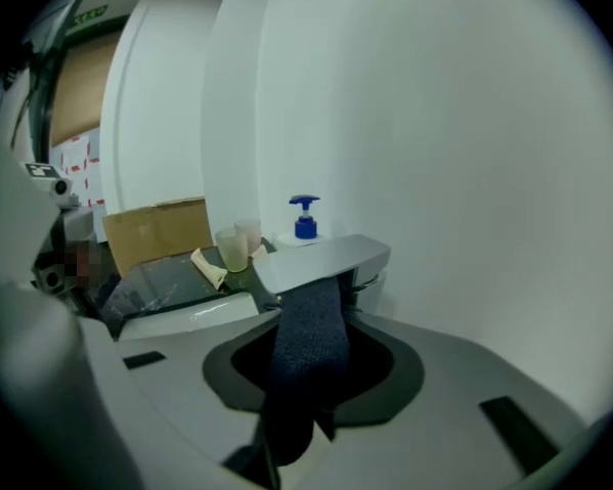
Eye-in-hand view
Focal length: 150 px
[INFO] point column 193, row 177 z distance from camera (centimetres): 68
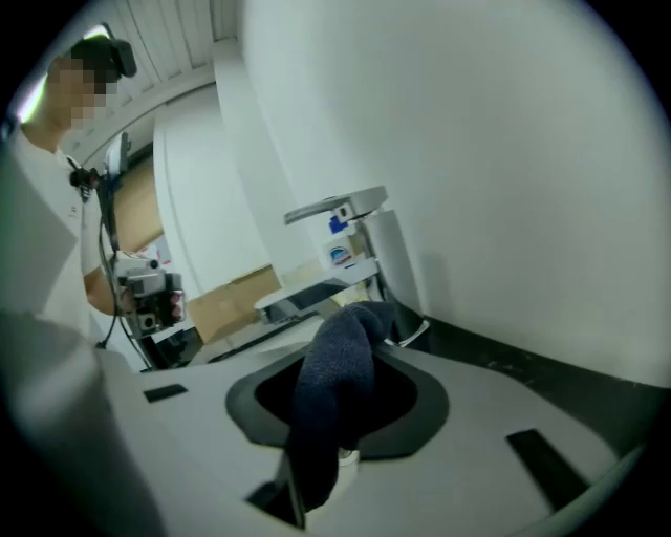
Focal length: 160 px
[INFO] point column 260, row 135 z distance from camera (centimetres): 60
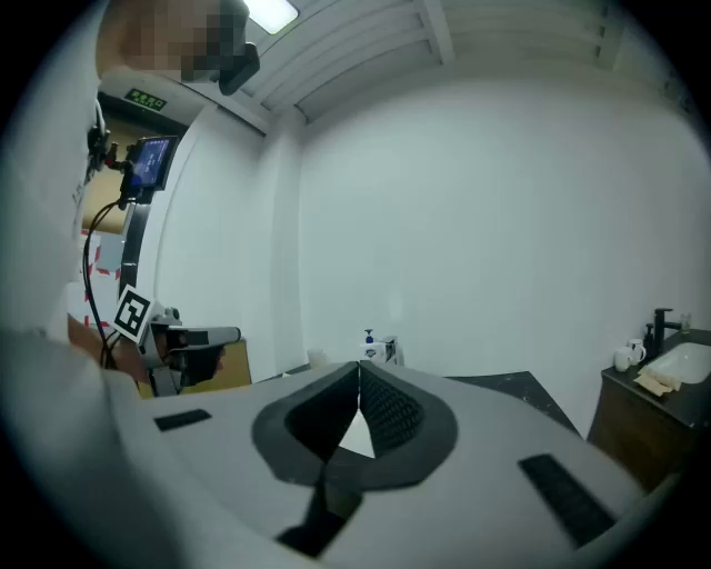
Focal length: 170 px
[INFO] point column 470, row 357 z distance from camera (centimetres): 52
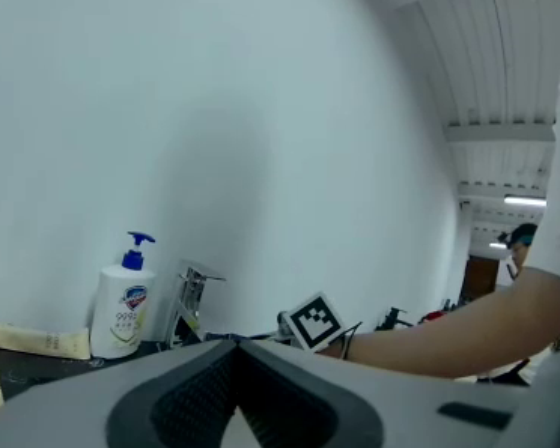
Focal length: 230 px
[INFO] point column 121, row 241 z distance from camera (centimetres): 32
